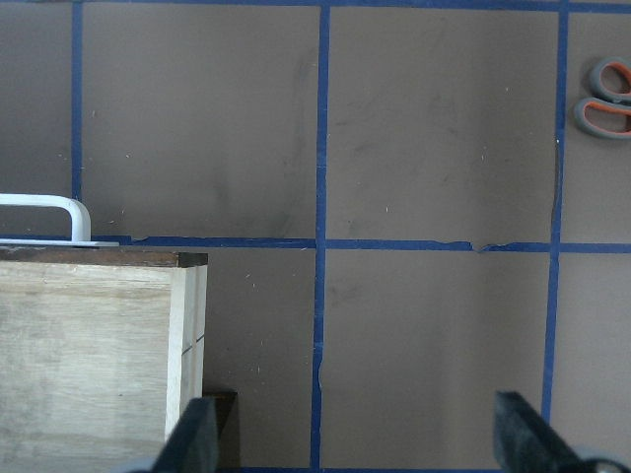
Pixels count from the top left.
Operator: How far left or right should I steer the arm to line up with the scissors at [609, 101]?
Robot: 10.8 in to the right
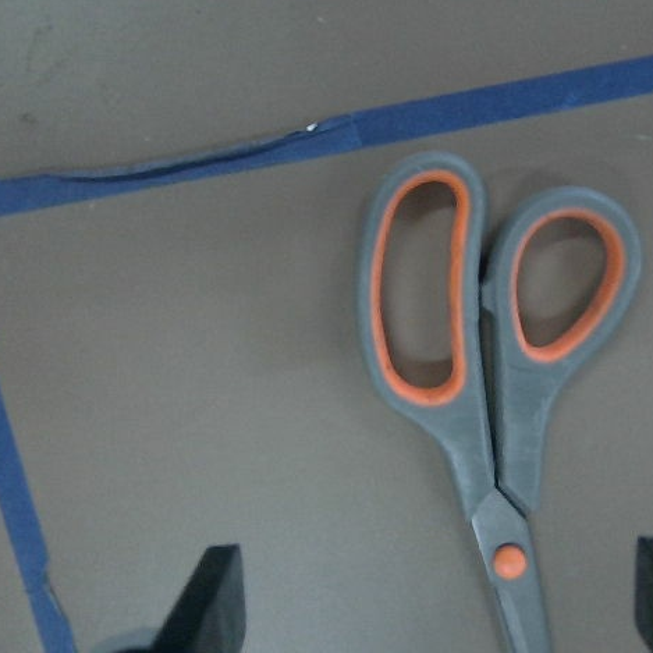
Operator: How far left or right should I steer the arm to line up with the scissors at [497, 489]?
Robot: 0.8 in to the right
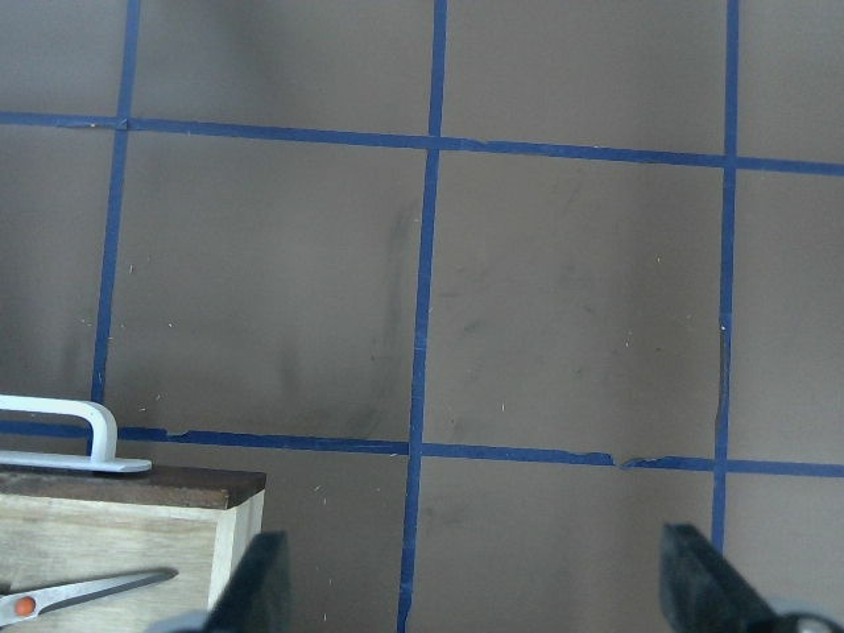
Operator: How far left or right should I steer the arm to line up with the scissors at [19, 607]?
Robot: 9.4 in to the left
